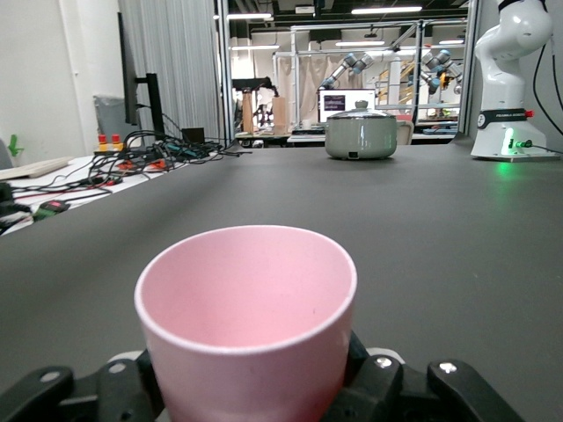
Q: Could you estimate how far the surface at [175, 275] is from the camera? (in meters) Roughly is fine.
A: About 0.12 m
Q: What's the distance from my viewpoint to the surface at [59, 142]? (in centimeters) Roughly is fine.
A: About 242 cm
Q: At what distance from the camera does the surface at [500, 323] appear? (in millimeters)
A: About 222 mm
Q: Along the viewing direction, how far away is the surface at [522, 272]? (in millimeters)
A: About 293 mm
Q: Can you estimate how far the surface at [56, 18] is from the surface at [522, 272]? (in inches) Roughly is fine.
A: About 114 in
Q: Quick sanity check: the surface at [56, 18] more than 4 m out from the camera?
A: No
